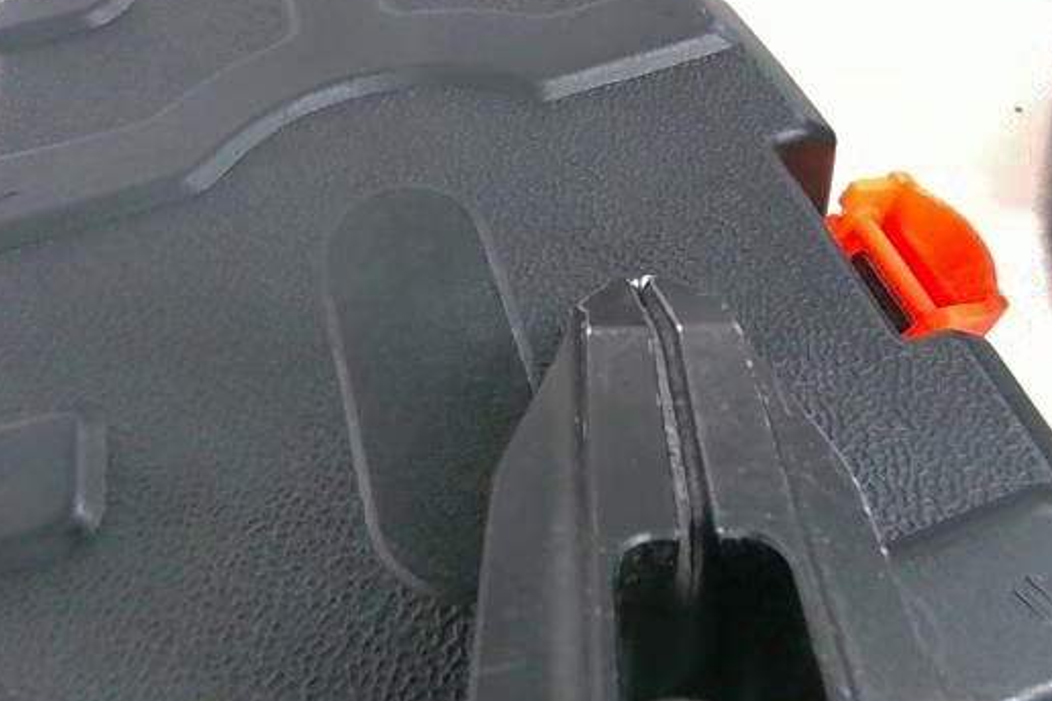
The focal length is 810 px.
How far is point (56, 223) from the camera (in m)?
0.112
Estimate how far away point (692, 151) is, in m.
0.117
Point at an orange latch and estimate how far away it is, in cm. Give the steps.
Position in the image: (916, 257)
Opposite edges: (865, 179), (977, 335)
Span in pixels = √((977 - 865)² + (335 - 179)²) = 192 px
Real span ≈ 2.6 cm
Distance from the camera = focal length · real span / span in pixels = 810 · 2.6 / 192 = 11.0 cm
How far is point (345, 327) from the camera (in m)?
0.101
